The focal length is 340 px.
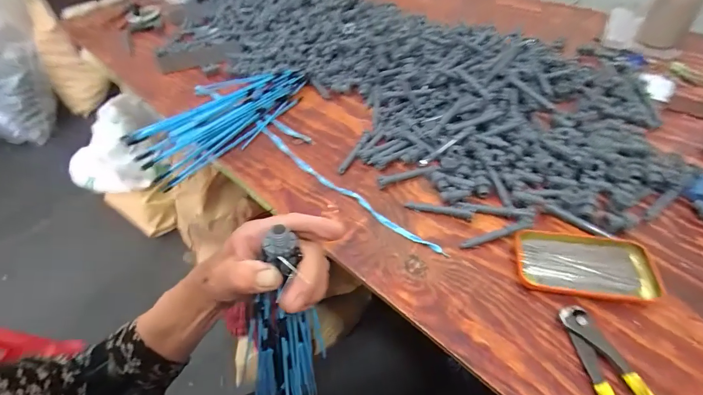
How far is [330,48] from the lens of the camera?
73.2 cm

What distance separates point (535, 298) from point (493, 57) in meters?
0.45

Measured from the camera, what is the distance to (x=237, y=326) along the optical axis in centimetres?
86.5

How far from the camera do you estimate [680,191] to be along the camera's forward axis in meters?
0.46

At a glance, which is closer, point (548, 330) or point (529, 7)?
point (548, 330)

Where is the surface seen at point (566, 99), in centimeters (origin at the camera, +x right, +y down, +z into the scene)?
(39.9, -18.2, 62.4)

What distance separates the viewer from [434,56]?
2.146 feet

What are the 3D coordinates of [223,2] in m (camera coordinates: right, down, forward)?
(-0.392, -0.599, 1.039)

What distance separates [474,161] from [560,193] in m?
0.12

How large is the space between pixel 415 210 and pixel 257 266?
0.28 m

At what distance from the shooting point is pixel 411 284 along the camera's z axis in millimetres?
414

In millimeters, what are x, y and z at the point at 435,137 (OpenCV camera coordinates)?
(135, -97, 543)

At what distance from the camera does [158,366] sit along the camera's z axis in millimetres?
339

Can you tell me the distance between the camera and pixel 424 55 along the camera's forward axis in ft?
2.16

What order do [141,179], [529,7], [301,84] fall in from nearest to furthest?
[301,84] → [529,7] → [141,179]

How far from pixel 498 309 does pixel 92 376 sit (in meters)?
0.43

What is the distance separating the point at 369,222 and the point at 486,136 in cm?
23.3

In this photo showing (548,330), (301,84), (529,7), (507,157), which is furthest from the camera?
(529,7)

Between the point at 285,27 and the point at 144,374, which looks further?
the point at 285,27

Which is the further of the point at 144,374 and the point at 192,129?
the point at 192,129

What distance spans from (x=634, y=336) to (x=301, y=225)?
1.233 ft

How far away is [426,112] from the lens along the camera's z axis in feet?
1.93

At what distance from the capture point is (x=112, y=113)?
1.38 m
